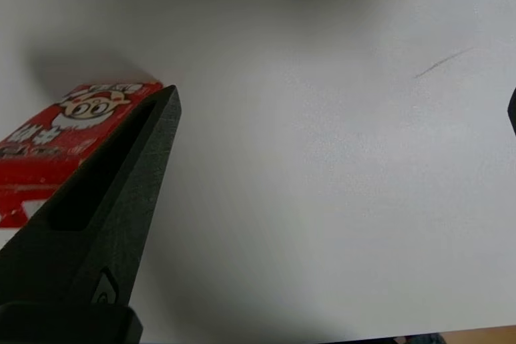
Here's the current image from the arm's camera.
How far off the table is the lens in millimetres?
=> 224
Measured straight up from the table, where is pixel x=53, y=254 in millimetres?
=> 165
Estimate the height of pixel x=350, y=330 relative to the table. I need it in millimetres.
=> 0
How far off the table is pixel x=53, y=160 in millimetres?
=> 85
